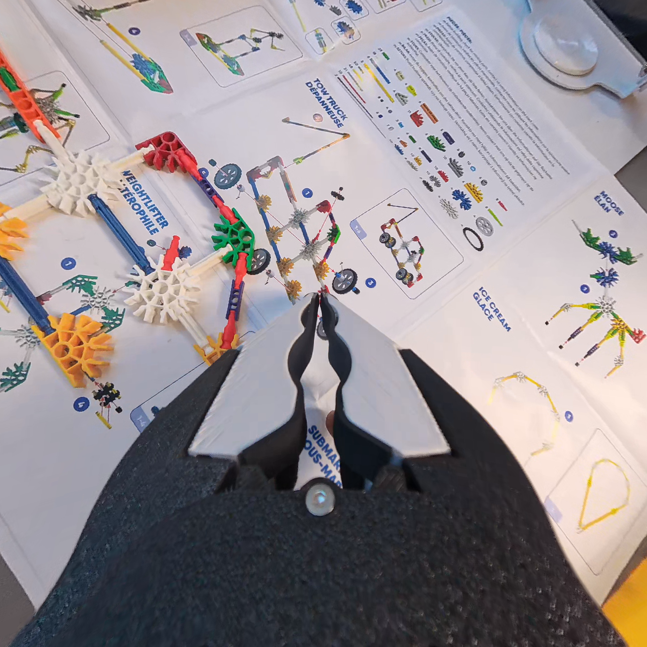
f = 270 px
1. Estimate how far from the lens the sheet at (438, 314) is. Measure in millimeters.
175 millimeters
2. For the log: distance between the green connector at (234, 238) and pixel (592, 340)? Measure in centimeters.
24.8 centimeters
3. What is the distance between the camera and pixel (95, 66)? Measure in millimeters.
168 millimeters
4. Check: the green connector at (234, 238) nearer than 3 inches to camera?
No
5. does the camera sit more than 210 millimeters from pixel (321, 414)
No
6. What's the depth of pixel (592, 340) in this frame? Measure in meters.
0.189 meters
